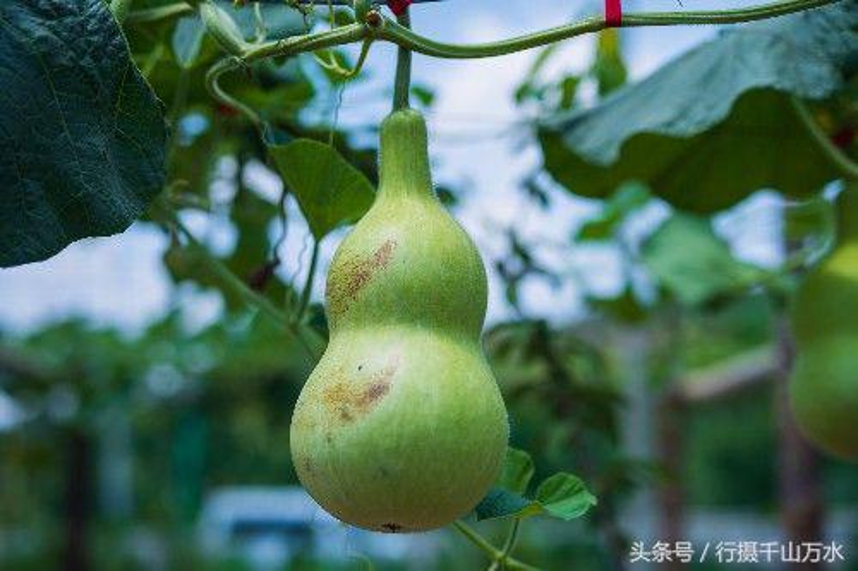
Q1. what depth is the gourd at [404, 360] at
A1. I'd estimate 112.7 cm.

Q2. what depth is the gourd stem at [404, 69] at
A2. I'd estimate 120.9 cm.

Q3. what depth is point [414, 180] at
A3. I'd estimate 122.4 cm.

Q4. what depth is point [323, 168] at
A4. I'd estimate 135.7 cm.

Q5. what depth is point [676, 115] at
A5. I'd estimate 164.7 cm.

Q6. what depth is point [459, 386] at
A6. I'd estimate 112.2 cm.

